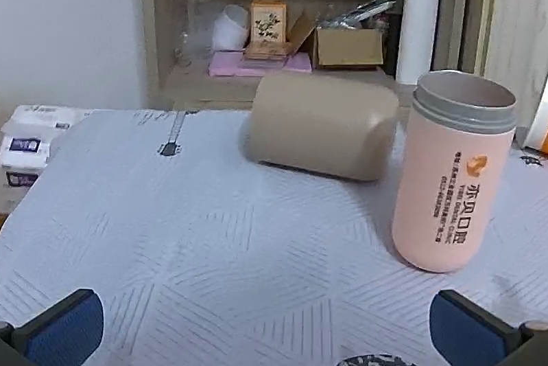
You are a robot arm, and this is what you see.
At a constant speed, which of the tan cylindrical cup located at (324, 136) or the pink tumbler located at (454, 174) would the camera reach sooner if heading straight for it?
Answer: The pink tumbler
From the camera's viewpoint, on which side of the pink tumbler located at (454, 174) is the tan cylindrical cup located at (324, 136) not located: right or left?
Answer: Right
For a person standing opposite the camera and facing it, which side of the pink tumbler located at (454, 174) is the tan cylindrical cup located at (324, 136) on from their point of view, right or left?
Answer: Right
